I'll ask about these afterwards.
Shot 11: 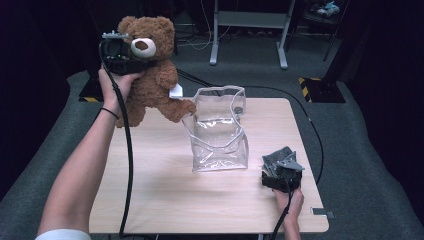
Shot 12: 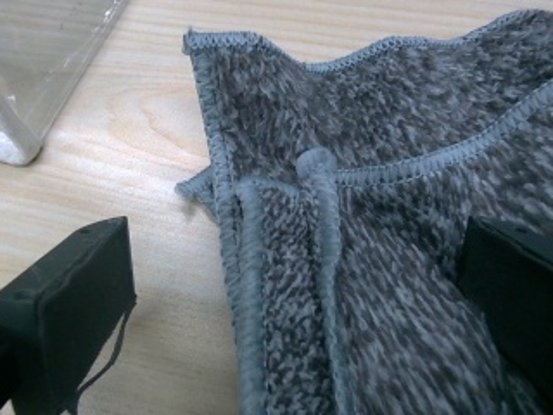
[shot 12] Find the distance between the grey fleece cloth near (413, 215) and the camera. 102 mm.
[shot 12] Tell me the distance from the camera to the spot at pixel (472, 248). 86 mm.
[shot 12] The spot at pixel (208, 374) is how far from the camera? 97 mm.
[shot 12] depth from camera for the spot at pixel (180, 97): 148 mm.
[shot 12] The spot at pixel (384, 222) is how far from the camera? 102 mm.
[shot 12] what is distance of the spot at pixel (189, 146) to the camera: 136 mm.
